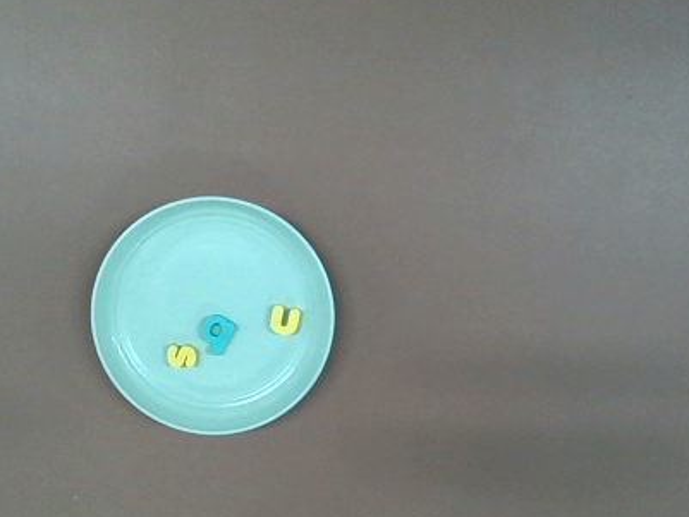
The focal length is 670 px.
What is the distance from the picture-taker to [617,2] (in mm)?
562

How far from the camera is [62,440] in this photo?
0.559 meters

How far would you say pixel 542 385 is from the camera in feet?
1.931

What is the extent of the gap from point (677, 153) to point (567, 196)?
3.81 inches

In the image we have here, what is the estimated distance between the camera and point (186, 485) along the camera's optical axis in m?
0.572

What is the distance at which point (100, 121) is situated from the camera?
0.536 meters

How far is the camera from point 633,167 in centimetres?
57.7

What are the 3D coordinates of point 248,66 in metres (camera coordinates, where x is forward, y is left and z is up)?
(0.542, 0.078, 0.154)

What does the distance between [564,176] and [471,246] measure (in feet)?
0.312

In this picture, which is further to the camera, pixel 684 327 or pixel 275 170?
pixel 684 327

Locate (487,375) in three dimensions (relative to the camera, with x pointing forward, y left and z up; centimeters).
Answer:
(58.4, -12.3, -10.2)

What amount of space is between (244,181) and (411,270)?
0.519 ft

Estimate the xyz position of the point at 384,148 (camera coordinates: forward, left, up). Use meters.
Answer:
(0.558, -0.031, 0.089)

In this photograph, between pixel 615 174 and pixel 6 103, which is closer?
pixel 6 103

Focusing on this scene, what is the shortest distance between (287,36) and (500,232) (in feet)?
0.778

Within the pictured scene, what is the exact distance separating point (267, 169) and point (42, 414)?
0.952 ft

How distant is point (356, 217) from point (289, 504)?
262mm

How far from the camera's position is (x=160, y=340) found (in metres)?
0.551

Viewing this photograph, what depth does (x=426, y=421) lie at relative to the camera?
583mm

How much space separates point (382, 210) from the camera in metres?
0.562
